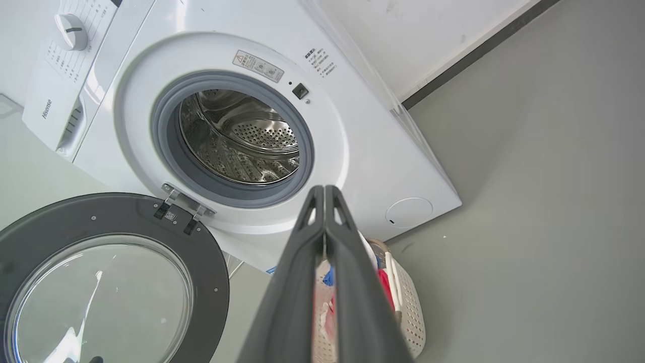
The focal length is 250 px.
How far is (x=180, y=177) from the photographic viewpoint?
1.932ft

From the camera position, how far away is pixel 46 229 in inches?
17.23

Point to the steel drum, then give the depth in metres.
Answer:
(237, 141), 0.951 metres

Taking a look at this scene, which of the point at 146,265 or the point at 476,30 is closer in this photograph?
the point at 146,265

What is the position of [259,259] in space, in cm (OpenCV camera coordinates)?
(-18.6, 24.8, 76.9)

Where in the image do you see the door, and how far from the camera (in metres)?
(76, 222), 0.468 metres

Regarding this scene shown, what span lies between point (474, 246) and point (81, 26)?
0.842m

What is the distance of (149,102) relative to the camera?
470 mm

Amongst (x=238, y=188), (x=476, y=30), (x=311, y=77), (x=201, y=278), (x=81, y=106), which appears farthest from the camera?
(x=476, y=30)

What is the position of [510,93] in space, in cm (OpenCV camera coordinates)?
(56.6, -25.5, 72.5)

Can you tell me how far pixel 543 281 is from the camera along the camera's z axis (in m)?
0.426

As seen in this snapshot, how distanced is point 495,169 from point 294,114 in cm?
52.1

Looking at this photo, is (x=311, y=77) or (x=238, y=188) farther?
(x=238, y=188)

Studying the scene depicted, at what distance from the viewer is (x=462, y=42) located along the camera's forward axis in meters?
0.893

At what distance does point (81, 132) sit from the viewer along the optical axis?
50.0 cm

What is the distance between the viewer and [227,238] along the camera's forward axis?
706 mm

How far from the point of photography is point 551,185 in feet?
1.657

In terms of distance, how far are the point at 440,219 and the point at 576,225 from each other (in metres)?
0.265

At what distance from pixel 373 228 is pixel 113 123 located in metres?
0.620
